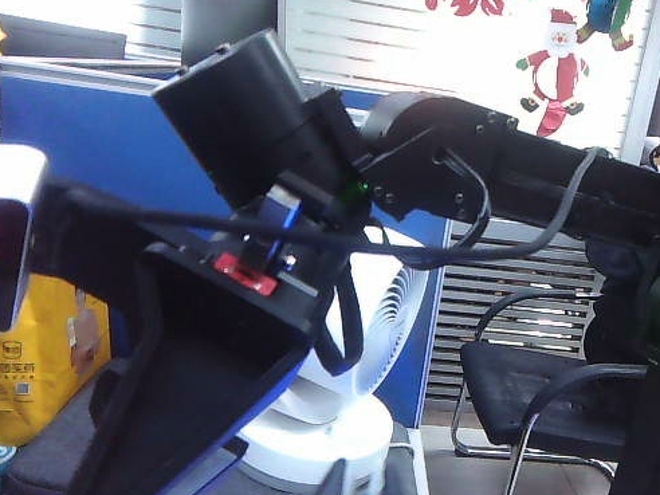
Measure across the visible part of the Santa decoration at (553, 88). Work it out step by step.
Actual size ≈ 32.1 cm
Edges: (547, 28), (558, 128)
Size in the image = √((558 - 547)² + (128 - 28)²) = 101 px
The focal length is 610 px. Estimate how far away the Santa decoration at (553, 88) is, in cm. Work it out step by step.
Distance = focal length · actual size / size in the image = 610 · 32.1 / 101 = 193.9 cm
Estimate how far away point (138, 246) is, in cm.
22.8
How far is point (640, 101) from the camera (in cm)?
201.6
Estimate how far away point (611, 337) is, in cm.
161.8
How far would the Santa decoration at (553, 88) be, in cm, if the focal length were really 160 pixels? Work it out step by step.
Distance = focal length · actual size / size in the image = 160 · 32.1 / 101 = 50.9 cm
